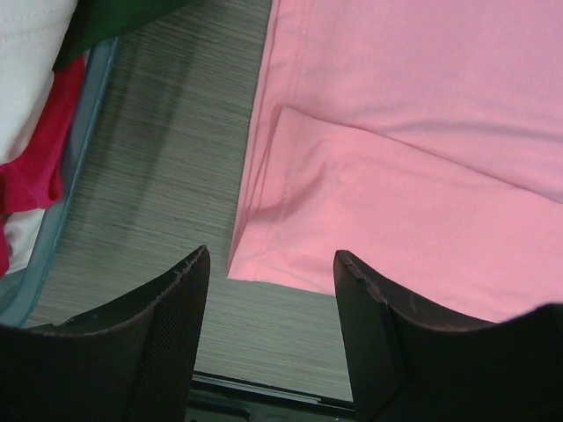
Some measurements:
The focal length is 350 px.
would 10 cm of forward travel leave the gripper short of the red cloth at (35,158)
no
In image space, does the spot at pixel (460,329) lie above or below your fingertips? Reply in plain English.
The spot at pixel (460,329) appears below the fingertips in the camera image.
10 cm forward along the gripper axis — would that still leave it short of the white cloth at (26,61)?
no
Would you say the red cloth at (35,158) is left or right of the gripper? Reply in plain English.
To line up with the red cloth at (35,158), the gripper must shift left.
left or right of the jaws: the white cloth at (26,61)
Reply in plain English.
With respect to the fingers, the white cloth at (26,61) is located on the left.
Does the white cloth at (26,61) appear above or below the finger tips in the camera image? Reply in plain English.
In the camera image, the white cloth at (26,61) is above the finger tips.
